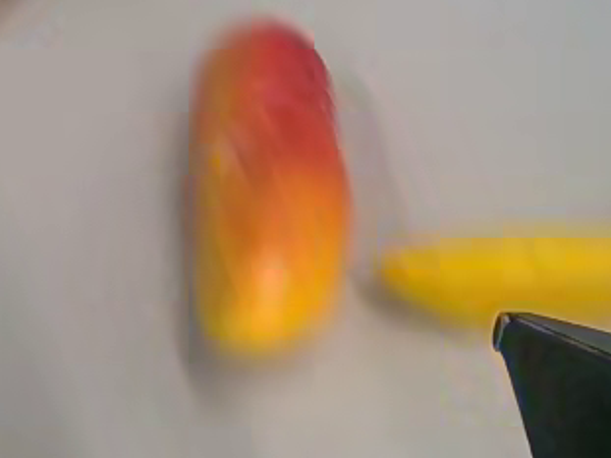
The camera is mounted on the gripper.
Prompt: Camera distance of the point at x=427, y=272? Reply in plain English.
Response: Somewhere near 23.6 centimeters.

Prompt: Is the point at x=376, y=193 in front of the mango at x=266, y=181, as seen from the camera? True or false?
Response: false

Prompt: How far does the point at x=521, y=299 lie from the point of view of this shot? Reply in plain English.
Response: 23.6 centimeters, roughly.

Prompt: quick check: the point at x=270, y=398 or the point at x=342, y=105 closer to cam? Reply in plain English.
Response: It's the point at x=270, y=398.

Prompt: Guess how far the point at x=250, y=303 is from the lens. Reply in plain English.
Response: Roughly 20.6 centimeters from the viewpoint.

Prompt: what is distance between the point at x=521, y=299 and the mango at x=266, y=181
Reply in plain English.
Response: Approximately 8.2 centimeters.

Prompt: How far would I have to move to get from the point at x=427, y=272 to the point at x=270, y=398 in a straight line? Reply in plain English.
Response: Roughly 5.9 centimeters.

